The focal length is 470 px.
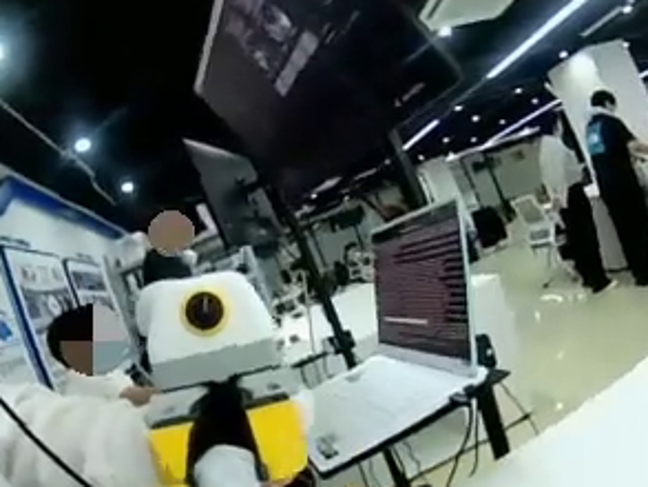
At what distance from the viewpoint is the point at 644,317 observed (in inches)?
100.98

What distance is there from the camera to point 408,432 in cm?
55.1

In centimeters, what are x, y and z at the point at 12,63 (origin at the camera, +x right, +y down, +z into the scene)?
(-202.3, -127.4, 244.3)

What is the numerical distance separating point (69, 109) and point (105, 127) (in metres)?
0.533

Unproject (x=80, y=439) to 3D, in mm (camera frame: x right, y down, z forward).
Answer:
(-199, 160, 323)

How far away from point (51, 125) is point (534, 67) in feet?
18.983

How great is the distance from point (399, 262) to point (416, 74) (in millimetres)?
378

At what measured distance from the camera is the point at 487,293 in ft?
6.878

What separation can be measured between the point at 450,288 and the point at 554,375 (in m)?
2.297

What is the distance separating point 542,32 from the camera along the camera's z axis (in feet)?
14.884

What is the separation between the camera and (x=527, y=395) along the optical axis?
240.4 centimetres

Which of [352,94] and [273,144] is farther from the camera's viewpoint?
[273,144]

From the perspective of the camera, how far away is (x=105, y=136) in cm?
396.5

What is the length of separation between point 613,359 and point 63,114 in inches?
169.70

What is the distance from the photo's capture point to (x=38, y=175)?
3.696m

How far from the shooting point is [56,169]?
3.885m

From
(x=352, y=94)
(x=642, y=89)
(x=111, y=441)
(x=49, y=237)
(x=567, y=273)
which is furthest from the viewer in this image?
(x=642, y=89)

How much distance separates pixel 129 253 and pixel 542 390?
446.2 cm

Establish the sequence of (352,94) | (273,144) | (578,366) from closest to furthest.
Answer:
1. (352,94)
2. (273,144)
3. (578,366)

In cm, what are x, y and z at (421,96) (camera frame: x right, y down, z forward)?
(12.0, -17.8, 53.7)

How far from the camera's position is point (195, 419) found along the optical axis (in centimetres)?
18.4

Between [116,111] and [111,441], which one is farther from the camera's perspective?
[116,111]

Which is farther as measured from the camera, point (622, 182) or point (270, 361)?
point (622, 182)
